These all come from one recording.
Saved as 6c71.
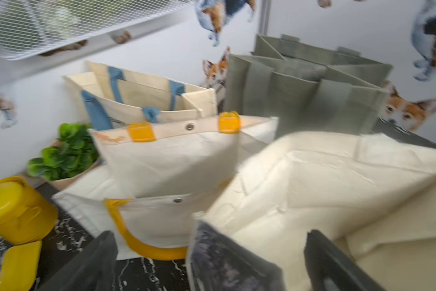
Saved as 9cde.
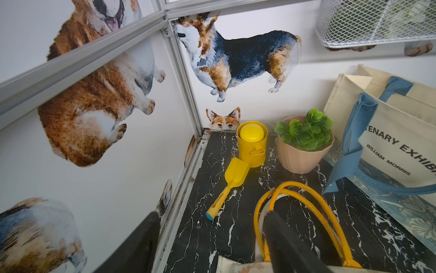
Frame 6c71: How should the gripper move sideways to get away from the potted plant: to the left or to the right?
right
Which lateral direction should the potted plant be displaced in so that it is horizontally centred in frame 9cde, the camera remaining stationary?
left
